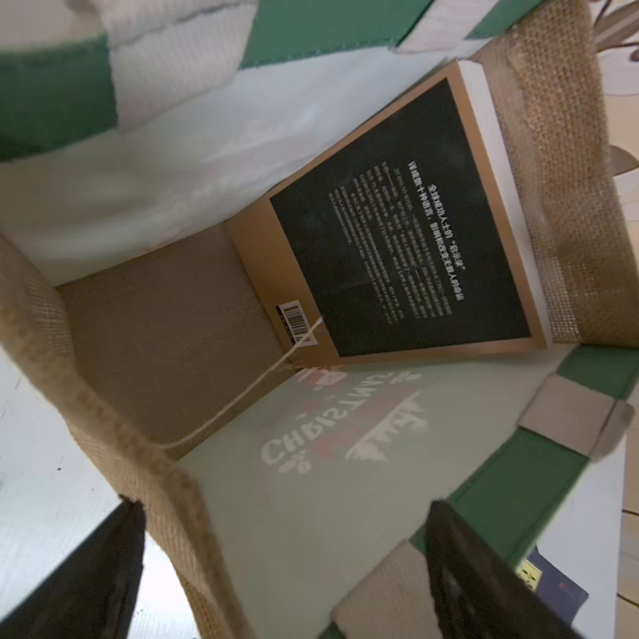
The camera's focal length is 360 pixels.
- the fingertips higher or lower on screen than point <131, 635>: higher
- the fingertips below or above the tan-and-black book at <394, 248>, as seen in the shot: below
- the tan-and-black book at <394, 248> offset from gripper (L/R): 2.8 in right
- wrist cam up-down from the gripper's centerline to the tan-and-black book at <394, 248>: 0.9 in up
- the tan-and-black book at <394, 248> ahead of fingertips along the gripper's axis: 6.3 in
